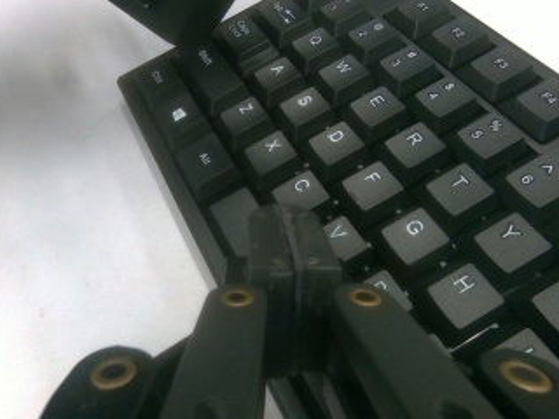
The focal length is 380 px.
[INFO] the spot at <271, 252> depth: 7.8 cm
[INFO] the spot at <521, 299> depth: 9.8 cm
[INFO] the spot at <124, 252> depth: 13.4 cm
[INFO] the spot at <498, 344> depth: 9.3 cm
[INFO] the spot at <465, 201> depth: 11.0 cm
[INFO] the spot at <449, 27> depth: 13.9 cm
